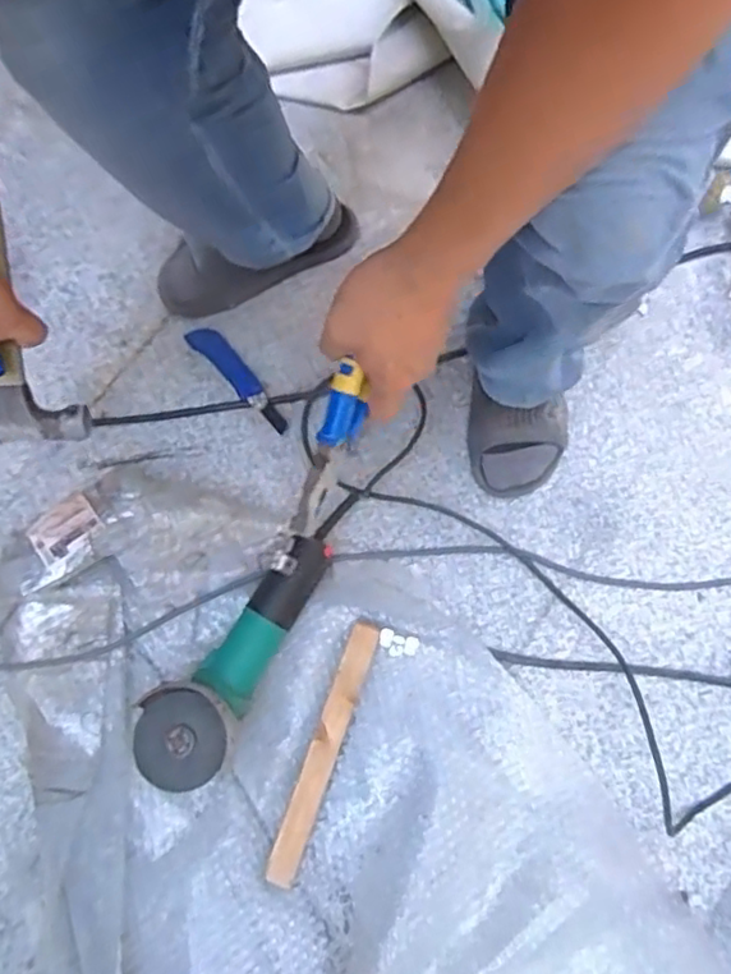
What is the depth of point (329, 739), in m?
0.81
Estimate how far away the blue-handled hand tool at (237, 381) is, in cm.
95.9
